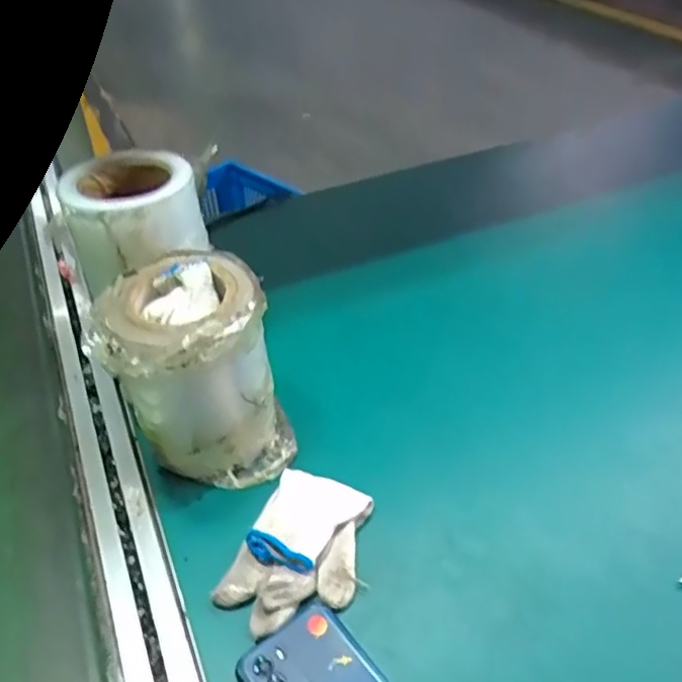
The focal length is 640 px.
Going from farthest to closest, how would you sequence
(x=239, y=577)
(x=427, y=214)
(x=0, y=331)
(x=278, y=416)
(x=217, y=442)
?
(x=427, y=214)
(x=0, y=331)
(x=278, y=416)
(x=217, y=442)
(x=239, y=577)

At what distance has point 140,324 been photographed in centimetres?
47.8

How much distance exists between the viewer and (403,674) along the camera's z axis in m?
0.44

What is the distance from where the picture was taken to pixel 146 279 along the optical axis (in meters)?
0.52

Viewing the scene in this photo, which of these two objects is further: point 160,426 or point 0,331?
point 0,331

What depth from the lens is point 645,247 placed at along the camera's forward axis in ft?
2.92

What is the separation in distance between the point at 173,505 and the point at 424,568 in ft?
0.69

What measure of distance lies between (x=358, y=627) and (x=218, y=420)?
7.44 inches

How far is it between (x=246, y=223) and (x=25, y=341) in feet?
1.23

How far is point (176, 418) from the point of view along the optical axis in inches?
20.55

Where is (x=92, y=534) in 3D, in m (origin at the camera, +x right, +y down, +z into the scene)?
(-0.182, 0.142, 0.473)

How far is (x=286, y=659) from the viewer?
0.43 meters

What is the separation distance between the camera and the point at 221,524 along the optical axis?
0.53 metres

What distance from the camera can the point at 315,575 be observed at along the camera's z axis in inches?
18.67

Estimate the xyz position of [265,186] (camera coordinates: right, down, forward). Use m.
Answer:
(-0.192, -0.393, 1.641)

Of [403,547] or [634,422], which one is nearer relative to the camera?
[403,547]

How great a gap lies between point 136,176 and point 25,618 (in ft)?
1.21

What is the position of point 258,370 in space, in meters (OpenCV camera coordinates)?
(-0.067, 0.024, 0.523)

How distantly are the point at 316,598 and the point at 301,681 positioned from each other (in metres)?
0.06

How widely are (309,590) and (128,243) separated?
0.31 meters

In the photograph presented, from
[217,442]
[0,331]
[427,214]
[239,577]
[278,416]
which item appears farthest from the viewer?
[427,214]

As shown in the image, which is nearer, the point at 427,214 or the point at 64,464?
the point at 64,464

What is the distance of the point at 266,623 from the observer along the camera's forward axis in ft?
1.47
